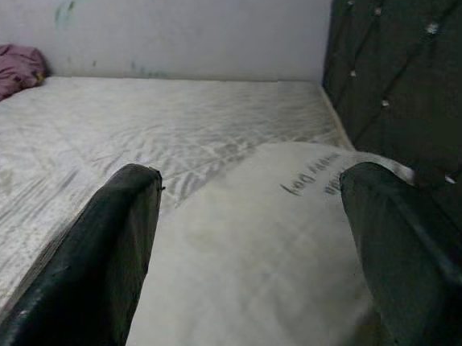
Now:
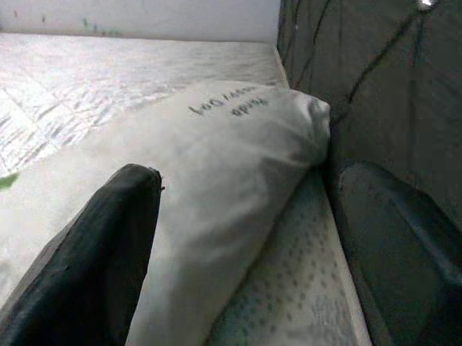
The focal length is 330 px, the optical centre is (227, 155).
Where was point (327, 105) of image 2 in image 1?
[410, 170]
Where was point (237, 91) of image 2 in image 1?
[321, 161]
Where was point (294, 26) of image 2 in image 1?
[350, 73]
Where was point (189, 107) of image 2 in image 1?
[281, 185]
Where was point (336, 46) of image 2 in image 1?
[422, 113]
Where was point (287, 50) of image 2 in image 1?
[340, 94]
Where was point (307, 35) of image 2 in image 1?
[373, 89]
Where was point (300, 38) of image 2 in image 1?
[362, 89]
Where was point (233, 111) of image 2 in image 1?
[327, 189]
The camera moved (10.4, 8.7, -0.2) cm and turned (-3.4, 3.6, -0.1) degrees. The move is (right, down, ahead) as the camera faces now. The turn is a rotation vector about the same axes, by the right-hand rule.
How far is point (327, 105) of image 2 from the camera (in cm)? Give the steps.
In image 1: (410, 170)
Lens distortion: small
Without the rotation = (410, 170) rotated by (3.4, -3.6, 0.1) degrees = (384, 151)
Shift in x = 384 - 327 = 57 px
Pixels from centre = 384 - 227 = 157 px
Depth = (focal length * move right - pixels from centre * move ahead) / shift = (330 * 10.4 - 157 * (-0.2)) / 57 = (3432 - (-31.4)) / 57 = 3463.4 / 57 = 60.8 cm
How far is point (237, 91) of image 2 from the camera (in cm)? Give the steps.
In image 1: (321, 161)
Lens distortion: small
Without the rotation = (321, 161) rotated by (3.4, -3.6, 0.1) degrees = (299, 142)
Shift in x = 299 - 237 = 62 px
Pixels from centre = 299 - 227 = 72 px
Depth = (focal length * move right - pixels from centre * move ahead) / shift = (330 * 10.4 - 72 * (-0.2)) / 62 = (3432 - (-14.4)) / 62 = 3446.4 / 62 = 55.6 cm
